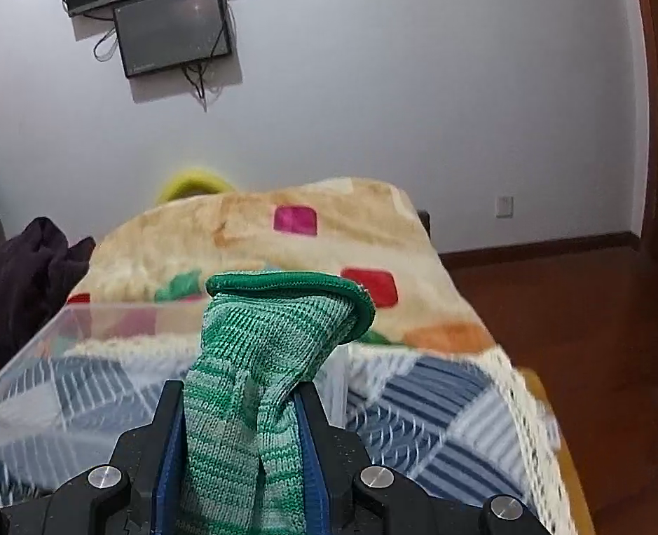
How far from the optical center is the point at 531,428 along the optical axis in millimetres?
280

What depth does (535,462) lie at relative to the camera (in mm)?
252

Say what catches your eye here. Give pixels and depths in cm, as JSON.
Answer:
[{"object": "green knitted glove", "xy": [262, 444], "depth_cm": 10.0}, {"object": "blue patterned cover", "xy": [444, 416], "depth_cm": 28.9}]

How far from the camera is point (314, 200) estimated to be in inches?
35.06

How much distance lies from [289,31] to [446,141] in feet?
2.364

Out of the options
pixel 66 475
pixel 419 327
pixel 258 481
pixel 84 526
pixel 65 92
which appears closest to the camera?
pixel 84 526

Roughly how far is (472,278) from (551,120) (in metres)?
0.779

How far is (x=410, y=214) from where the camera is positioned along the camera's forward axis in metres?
0.895

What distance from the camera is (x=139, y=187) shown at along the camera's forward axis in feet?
5.101

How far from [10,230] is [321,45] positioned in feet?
4.976

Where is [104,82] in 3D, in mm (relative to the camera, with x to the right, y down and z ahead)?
(-803, -716, 1363)

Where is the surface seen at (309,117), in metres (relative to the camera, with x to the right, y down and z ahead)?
(-0.055, -0.549, 1.532)

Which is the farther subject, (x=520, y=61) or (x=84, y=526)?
(x=520, y=61)

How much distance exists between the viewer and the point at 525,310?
4.996 ft

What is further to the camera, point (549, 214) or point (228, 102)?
point (549, 214)

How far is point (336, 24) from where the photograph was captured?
1397 mm

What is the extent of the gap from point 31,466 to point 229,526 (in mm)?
241

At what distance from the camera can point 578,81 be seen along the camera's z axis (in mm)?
1564
